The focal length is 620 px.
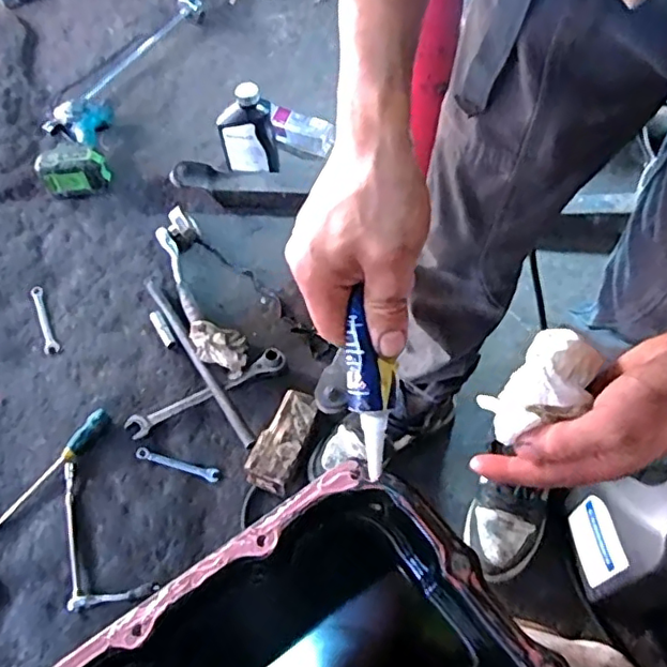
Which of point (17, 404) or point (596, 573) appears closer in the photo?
point (596, 573)

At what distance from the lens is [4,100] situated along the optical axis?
155.4cm

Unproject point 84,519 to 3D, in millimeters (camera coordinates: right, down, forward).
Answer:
(-382, 286, 926)

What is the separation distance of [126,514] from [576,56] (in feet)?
2.748

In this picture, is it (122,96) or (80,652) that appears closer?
(80,652)

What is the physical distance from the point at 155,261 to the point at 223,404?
1.290 feet

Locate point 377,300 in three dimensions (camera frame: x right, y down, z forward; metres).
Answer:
(0.023, -0.018, 0.329)

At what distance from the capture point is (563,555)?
0.895 m

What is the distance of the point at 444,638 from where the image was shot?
0.359 m

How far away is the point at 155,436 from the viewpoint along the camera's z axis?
101.7 cm

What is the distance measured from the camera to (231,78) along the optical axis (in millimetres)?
1597

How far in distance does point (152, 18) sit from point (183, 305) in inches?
40.67

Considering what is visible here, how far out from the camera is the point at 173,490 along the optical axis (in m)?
0.956

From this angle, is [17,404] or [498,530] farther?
[17,404]

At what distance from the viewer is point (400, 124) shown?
31.2 centimetres

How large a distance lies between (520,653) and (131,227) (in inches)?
46.10

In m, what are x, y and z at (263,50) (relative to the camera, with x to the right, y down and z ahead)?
(-0.184, -0.743, 1.635)

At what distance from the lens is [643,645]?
853 millimetres

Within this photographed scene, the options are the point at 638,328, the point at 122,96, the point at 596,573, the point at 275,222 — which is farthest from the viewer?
the point at 122,96

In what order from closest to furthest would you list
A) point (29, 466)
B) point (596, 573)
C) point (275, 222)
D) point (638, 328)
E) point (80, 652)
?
point (80, 652)
point (638, 328)
point (596, 573)
point (29, 466)
point (275, 222)

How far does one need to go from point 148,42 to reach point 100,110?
0.365 metres

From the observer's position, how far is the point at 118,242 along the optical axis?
126.2 cm

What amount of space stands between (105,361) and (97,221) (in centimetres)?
35.6
